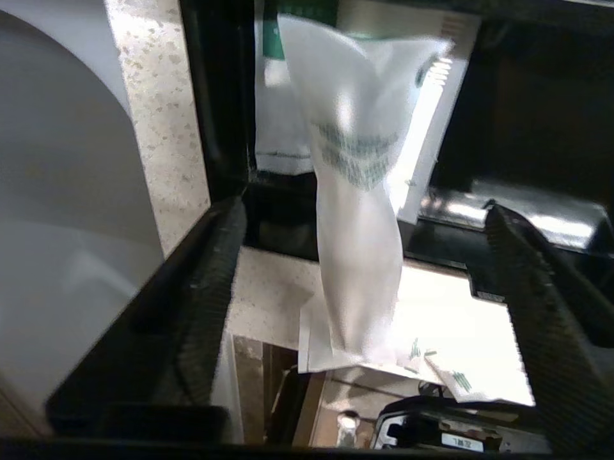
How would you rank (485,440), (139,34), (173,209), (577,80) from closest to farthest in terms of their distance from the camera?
(577,80), (139,34), (173,209), (485,440)

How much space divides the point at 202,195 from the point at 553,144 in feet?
0.614

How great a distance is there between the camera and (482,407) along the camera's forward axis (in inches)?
15.44

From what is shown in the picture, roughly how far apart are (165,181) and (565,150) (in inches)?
8.29

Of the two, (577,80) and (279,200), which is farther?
(279,200)

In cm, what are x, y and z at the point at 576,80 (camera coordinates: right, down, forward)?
(10.6, -5.9, 15.9)

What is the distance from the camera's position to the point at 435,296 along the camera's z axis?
10.19 inches

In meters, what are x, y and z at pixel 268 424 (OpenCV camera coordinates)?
(-0.099, 0.504, 1.081)

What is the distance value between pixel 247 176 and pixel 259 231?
0.032m

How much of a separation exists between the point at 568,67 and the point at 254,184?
5.77 inches

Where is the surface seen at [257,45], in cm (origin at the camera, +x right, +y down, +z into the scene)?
(-1.9, -7.1, 16.3)

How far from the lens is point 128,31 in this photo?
0.647 ft

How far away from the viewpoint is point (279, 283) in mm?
289

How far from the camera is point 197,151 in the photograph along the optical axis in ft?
0.766

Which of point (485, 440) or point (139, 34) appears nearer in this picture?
point (139, 34)

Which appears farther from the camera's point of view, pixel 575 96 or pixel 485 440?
pixel 485 440

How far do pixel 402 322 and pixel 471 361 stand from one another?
7.0cm

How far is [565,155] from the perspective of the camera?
0.178 metres

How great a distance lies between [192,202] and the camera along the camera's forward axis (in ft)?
0.849

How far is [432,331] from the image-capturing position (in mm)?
282

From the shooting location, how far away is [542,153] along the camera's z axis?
0.180 m

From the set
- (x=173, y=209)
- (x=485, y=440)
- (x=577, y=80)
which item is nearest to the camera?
(x=577, y=80)

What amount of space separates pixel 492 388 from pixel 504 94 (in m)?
0.222
